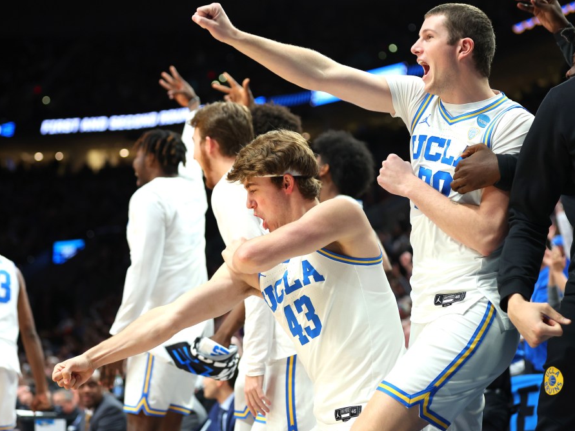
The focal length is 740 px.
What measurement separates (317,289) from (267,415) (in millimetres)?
969

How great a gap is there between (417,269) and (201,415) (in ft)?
15.6

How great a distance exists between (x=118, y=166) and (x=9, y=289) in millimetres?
19021

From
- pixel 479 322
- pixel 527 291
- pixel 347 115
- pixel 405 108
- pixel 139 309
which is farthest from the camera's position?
pixel 347 115

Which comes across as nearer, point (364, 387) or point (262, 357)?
point (364, 387)

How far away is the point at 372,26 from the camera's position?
67.7 ft

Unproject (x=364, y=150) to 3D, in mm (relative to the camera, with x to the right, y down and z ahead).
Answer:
(484, -413, 4644)

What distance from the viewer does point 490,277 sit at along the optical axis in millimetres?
2727

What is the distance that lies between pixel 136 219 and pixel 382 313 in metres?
2.39

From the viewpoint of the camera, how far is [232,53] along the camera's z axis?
23.1 metres

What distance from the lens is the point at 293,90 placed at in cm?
2161

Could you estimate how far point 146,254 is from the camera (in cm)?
473

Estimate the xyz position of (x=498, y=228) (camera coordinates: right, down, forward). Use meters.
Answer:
(0.76, 0.05, 2.67)

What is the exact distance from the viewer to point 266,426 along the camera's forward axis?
3.58 metres

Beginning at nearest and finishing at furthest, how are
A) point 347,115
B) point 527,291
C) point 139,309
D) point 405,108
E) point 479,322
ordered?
1. point 527,291
2. point 479,322
3. point 405,108
4. point 139,309
5. point 347,115

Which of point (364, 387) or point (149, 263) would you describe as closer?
point (364, 387)

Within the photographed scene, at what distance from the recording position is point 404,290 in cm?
931

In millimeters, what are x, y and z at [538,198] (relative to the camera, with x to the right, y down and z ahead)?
(770, -52, 2264)

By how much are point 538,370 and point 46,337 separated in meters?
13.9

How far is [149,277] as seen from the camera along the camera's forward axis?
15.5 ft

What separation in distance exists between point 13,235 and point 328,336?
825 inches

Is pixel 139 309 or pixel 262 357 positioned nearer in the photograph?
pixel 262 357

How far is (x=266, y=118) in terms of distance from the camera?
14.3ft
